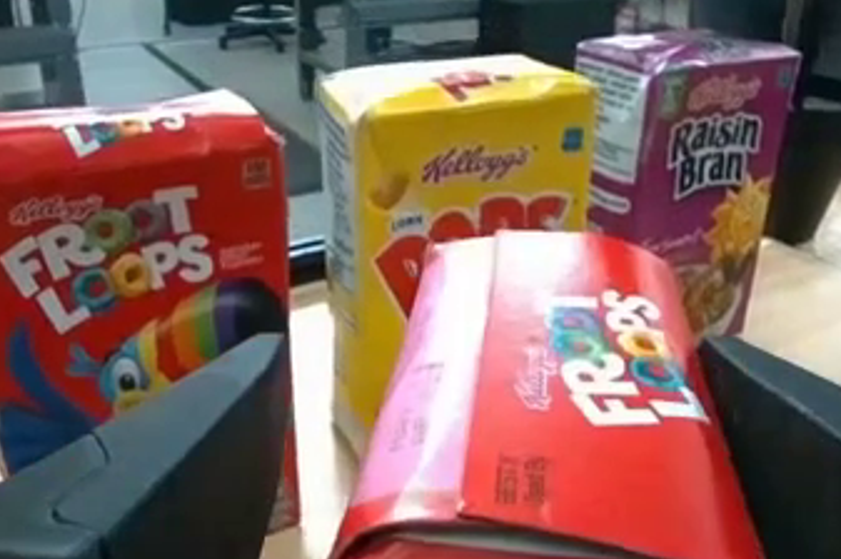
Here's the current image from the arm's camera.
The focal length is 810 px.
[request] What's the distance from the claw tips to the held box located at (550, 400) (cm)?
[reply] approx 2.2 cm
